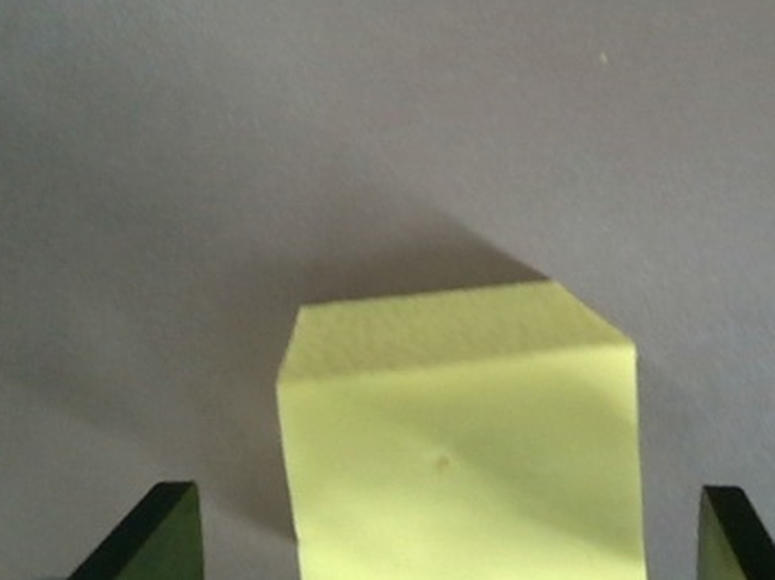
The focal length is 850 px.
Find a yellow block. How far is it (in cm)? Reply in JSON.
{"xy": [463, 465], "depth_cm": 14.1}
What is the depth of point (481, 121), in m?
0.20
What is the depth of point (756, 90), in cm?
20.6
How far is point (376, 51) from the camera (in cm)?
19.1
